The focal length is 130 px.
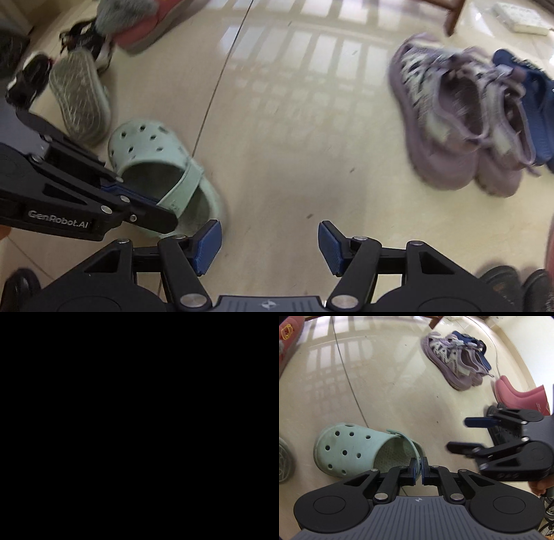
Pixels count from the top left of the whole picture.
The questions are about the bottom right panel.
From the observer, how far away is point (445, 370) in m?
0.296

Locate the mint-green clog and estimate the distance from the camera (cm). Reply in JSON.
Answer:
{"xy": [351, 450], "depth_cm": 14.2}

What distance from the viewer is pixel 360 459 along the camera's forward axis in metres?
0.140

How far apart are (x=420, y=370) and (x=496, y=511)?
11.64 inches

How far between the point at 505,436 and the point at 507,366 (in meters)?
0.723

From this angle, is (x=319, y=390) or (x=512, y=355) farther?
(x=512, y=355)

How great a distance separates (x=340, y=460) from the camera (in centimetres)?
13.4

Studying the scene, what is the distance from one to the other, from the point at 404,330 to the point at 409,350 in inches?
3.74

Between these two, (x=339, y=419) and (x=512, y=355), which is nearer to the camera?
(x=339, y=419)

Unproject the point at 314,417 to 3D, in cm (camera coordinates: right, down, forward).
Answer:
(-17.3, -1.9, 15.9)

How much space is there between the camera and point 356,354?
0.213 metres

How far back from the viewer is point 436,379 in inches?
11.71

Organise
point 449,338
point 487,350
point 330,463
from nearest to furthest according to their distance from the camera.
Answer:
point 330,463
point 449,338
point 487,350

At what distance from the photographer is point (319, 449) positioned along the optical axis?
123 millimetres

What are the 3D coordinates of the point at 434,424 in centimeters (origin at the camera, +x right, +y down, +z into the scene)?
(2.9, -1.0, 26.2)

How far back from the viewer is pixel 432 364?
0.305 m

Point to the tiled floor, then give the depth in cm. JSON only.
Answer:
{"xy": [399, 393], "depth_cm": 24.1}

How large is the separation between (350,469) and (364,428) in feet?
0.191

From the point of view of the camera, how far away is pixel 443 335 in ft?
1.238
